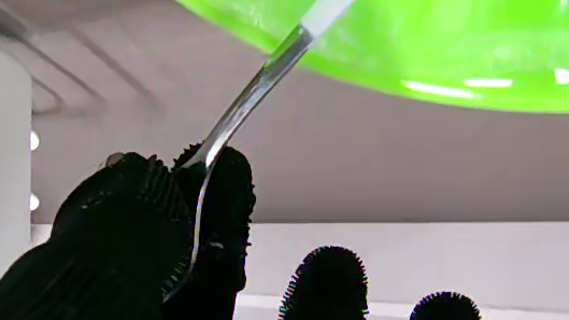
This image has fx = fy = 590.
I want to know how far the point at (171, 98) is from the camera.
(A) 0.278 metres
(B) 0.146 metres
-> A
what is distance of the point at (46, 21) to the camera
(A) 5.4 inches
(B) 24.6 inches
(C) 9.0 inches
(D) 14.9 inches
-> C
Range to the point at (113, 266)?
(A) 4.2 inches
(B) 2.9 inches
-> B
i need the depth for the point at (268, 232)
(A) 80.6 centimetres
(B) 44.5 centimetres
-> B
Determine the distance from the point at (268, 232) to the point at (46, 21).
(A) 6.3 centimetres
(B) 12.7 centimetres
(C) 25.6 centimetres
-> C
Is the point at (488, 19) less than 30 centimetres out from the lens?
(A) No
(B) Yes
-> B
